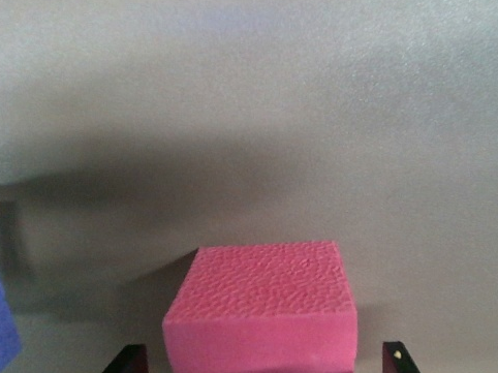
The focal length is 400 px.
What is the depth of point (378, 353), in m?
0.19
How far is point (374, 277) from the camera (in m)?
0.18
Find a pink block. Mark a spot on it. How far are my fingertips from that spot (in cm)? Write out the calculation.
Where the fingertips would meet: at (266, 348), depth ≈ 16.4 cm
Pink block: at (261, 317), depth ≈ 11.4 cm
Forward = object depth - fingertip depth = 11.4 - 16.4 = -5.0 cm
Right of the fingertips ≈ 0.2 cm
Down from the fingertips ≈ -2.7 cm
Straight-line distance = sqrt(forward^2 + right^2 + down^2) = sqrt((-5.0)^2 + 0.2^2 + (-2.7)^2) = 5.7 cm
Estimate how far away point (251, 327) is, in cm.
11.4
